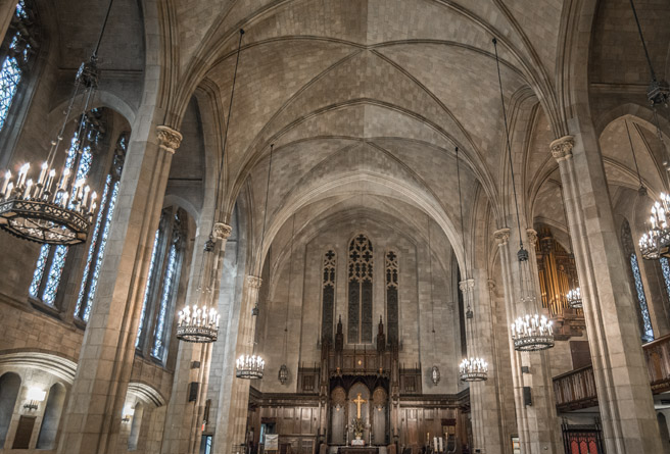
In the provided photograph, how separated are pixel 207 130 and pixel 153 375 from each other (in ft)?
32.9

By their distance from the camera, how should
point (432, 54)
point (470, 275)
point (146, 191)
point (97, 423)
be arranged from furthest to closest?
point (470, 275) > point (432, 54) > point (146, 191) > point (97, 423)

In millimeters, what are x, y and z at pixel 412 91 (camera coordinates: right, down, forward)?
(2941, -5115, 17970)

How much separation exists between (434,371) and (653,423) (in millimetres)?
18527

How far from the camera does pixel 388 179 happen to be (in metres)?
23.3

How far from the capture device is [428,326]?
90.1ft

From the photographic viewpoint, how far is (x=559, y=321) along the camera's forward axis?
789 inches

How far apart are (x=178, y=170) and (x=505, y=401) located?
55.5 ft

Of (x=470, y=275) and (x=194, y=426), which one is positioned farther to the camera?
(x=470, y=275)

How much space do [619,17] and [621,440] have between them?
9.93m

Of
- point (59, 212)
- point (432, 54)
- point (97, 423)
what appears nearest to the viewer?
point (59, 212)

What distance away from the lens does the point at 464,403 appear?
24154 mm

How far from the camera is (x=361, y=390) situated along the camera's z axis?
2625cm

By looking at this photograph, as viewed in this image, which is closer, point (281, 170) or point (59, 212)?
point (59, 212)

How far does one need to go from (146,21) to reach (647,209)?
18219 millimetres

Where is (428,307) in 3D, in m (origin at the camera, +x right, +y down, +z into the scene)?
(5.65, 4.87, 27.92)

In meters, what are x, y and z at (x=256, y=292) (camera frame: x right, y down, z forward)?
(-3.55, 3.02, 21.82)

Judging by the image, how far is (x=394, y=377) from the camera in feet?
83.9

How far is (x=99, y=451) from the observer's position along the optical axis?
330 inches

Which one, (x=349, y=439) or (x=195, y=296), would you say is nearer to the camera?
(x=195, y=296)

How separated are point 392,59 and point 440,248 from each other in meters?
13.8

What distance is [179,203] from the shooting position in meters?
19.2

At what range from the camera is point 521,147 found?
16.2 metres
